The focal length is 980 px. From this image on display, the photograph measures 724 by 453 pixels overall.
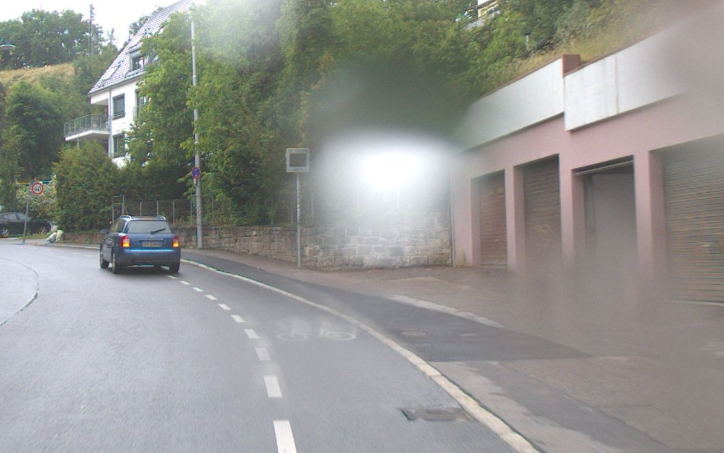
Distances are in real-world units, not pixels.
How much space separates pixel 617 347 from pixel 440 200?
16258 mm

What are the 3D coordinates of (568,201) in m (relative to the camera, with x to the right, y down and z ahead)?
(4.02, -0.46, 19.38)

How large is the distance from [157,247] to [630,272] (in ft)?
37.3

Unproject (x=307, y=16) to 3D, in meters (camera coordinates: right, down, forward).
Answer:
(-1.59, -5.82, 28.26)

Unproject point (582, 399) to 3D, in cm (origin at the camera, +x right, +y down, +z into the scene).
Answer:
(176, 132, 802)

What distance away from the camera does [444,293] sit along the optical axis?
1790 centimetres

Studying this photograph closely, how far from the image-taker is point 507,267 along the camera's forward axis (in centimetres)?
2245

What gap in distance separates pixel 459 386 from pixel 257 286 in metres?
12.6

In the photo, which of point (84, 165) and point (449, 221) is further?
point (84, 165)

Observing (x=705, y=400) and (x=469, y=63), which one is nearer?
(x=705, y=400)

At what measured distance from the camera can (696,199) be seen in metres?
15.4

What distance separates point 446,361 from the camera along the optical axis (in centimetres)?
994

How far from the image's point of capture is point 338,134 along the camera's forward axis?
26506mm

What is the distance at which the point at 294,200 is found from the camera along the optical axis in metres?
28.5

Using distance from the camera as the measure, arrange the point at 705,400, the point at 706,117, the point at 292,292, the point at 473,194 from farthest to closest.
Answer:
1. the point at 473,194
2. the point at 292,292
3. the point at 706,117
4. the point at 705,400

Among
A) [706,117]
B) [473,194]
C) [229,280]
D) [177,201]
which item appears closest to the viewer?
[706,117]

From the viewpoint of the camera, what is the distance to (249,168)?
30.4 metres

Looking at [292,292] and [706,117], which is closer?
[706,117]

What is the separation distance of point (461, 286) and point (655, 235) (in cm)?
415

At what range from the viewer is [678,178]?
15.9 metres

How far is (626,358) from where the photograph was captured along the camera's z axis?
10133 millimetres

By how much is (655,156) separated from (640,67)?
1.43m

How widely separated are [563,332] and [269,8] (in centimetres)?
2243
